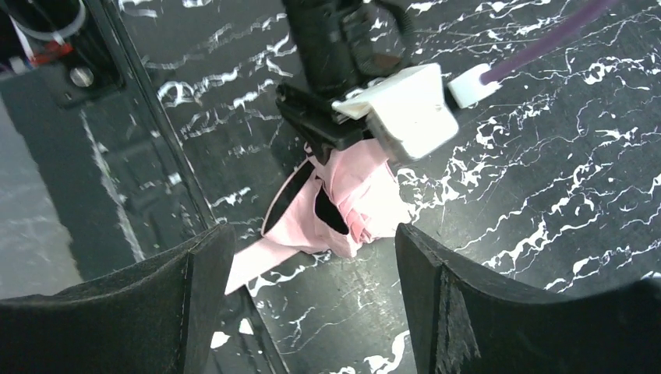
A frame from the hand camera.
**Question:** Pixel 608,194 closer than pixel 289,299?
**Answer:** No

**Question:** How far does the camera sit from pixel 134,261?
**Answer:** Around 0.321 meters

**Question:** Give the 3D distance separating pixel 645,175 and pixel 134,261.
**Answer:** Around 0.605 meters

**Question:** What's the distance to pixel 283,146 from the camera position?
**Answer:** Around 0.369 meters

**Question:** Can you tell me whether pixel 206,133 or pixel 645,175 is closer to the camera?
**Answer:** Pixel 206,133

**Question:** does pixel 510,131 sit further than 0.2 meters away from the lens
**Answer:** Yes

